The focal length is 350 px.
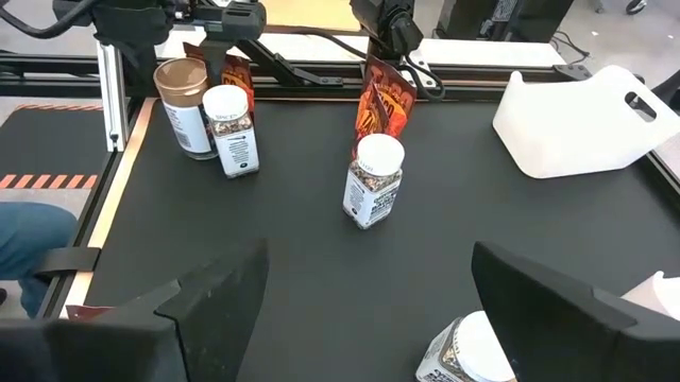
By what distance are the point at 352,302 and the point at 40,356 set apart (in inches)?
13.01

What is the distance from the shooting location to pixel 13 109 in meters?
1.545

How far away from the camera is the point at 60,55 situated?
517 mm

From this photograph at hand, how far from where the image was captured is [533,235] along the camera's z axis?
0.416m

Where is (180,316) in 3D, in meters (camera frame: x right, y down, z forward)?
(-0.028, 0.021, 0.059)

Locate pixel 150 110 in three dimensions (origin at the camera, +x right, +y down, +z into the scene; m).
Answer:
(-0.272, -0.118, 0.486)

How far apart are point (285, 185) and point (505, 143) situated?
32.2cm

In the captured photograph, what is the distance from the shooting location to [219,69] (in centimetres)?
35.7

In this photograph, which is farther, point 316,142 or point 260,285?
point 316,142

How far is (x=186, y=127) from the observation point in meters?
0.395

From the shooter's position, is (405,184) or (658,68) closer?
(405,184)

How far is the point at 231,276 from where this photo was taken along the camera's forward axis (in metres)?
0.077

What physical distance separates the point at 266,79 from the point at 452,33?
196.2cm

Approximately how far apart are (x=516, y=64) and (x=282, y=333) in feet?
2.046

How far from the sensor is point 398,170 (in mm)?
345

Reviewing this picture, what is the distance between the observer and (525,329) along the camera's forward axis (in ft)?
0.262

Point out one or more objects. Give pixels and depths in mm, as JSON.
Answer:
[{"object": "table", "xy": [287, 244], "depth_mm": 381}]

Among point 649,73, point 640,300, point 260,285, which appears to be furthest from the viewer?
point 649,73
